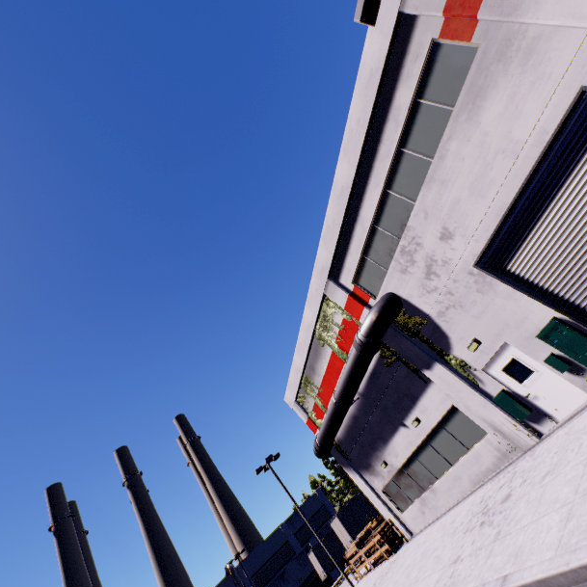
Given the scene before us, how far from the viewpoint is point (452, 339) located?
37.7ft

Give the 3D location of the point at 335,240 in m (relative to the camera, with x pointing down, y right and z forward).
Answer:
(-2.44, 2.02, 14.13)

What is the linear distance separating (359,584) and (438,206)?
77.1 ft

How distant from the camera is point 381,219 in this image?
1238cm

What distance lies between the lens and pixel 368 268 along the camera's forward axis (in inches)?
538

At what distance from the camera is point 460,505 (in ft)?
40.1

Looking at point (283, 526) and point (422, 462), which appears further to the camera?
point (283, 526)

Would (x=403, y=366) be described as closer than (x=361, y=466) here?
Yes

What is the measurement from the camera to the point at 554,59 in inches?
284

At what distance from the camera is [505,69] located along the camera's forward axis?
7948mm

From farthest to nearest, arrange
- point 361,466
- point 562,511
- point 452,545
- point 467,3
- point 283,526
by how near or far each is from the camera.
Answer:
point 283,526 → point 361,466 → point 452,545 → point 467,3 → point 562,511

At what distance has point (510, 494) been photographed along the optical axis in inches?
327

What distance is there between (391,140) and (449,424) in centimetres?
1159

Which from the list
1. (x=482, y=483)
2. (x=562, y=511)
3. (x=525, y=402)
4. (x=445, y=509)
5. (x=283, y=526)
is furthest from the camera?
(x=283, y=526)

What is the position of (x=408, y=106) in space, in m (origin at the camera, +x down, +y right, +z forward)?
(-6.17, 3.83, 10.09)

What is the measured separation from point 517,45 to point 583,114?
236 centimetres

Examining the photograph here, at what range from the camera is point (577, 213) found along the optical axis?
7.96m

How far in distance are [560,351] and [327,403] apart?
42.9 ft

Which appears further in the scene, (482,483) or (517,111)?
(482,483)

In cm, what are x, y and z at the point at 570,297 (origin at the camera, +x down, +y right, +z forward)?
(11, 788, 863)

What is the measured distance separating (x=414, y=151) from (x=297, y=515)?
58.4 metres

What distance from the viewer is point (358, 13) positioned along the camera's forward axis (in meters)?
8.29

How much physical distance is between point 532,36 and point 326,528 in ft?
176
